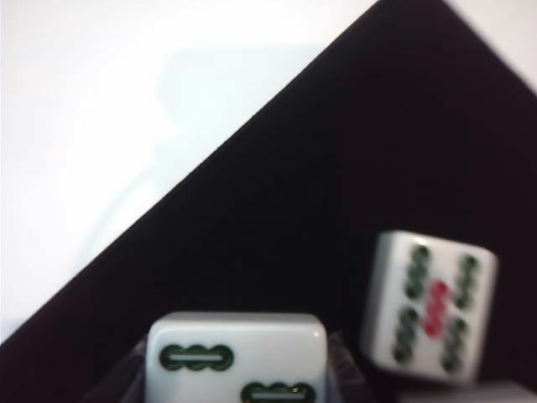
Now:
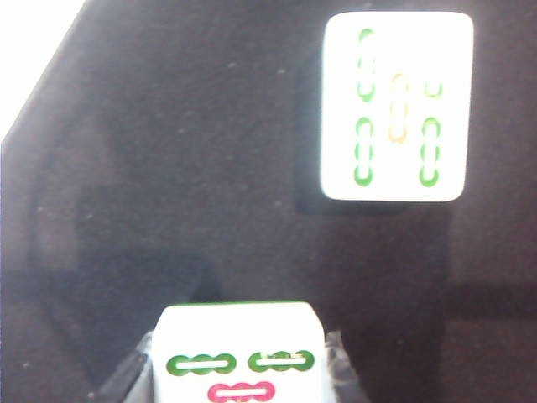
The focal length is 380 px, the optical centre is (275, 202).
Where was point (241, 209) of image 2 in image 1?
hidden
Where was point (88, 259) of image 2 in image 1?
hidden
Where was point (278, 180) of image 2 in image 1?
hidden
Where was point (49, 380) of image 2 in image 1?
out of view
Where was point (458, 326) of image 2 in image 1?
out of view
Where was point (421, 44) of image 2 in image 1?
[455, 266]
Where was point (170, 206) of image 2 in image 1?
hidden
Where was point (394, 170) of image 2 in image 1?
[426, 355]
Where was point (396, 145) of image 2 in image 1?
[429, 337]
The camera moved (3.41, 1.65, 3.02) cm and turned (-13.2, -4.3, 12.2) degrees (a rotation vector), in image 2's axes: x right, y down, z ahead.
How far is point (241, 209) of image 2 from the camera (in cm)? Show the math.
Same point in image 1: hidden, so can't triangulate
Estimated depth ≈ 12.0 cm
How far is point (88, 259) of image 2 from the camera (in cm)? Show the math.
Same point in image 1: hidden, so can't triangulate
Estimated depth ≈ 12.5 cm
